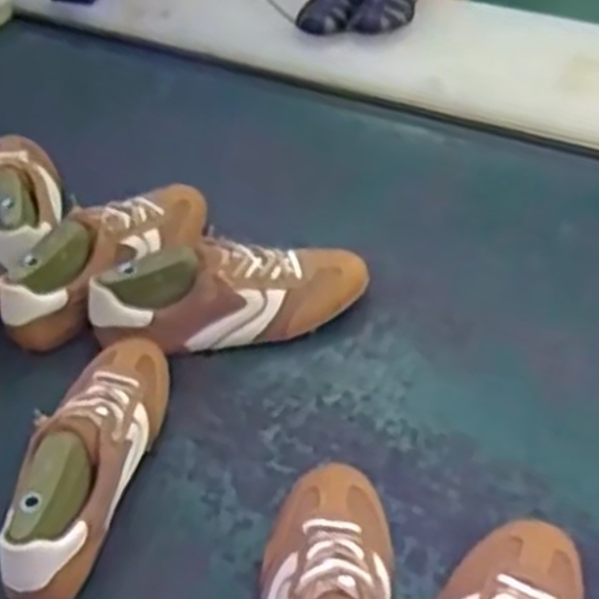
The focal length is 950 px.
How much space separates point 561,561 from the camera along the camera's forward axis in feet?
2.229

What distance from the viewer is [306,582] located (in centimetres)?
63.6

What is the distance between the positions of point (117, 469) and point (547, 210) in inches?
21.76

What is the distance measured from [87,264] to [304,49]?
531 millimetres

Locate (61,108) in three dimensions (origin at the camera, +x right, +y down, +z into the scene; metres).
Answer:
(-0.317, -0.254, 1.236)

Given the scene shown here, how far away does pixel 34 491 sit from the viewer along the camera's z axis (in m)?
0.679

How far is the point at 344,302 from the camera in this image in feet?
3.007

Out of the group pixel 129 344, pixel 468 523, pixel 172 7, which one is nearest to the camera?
pixel 468 523

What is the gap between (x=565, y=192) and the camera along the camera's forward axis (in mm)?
1061

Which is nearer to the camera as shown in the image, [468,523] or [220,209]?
[468,523]

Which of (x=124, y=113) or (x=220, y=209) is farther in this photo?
(x=124, y=113)

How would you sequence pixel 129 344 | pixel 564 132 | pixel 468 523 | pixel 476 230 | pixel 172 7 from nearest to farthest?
pixel 468 523 → pixel 129 344 → pixel 476 230 → pixel 564 132 → pixel 172 7

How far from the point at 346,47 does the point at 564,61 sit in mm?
283

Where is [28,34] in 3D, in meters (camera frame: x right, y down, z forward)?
(-0.411, -0.402, 1.405)

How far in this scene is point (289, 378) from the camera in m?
0.883

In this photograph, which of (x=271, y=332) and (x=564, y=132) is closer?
(x=271, y=332)

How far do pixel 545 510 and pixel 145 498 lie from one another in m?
0.322

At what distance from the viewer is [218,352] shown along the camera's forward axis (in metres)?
0.921

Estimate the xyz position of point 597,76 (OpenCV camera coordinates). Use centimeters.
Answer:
(35.0, -26.3, 115.1)

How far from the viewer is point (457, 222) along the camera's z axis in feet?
3.390

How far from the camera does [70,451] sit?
709mm

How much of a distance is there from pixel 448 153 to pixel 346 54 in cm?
23.0

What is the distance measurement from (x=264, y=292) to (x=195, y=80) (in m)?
0.511
